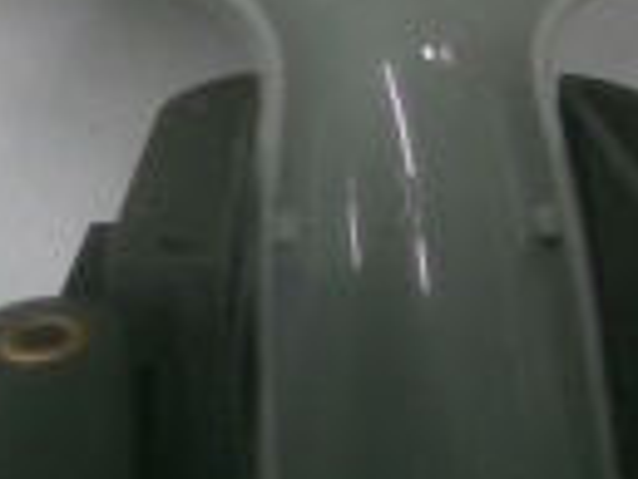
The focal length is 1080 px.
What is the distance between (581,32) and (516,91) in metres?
0.04

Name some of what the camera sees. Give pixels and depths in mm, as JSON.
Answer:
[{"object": "pan handle", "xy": [408, 249], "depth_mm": 87}]

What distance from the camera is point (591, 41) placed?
12.8cm

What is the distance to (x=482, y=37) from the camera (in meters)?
0.10

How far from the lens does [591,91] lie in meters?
0.10

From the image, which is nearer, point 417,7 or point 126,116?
point 417,7

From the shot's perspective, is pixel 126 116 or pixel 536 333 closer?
pixel 536 333

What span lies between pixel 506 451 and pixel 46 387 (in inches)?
1.32

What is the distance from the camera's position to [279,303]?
0.09 metres

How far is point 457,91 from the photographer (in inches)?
3.65

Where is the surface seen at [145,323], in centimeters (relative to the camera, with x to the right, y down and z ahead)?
(-1.2, 0.6, 7.4)

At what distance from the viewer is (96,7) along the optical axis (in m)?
0.12

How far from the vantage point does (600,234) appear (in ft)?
0.28

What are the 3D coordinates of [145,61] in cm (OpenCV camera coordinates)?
(-2.0, -2.1, 12.6)

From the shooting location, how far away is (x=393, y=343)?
0.08m
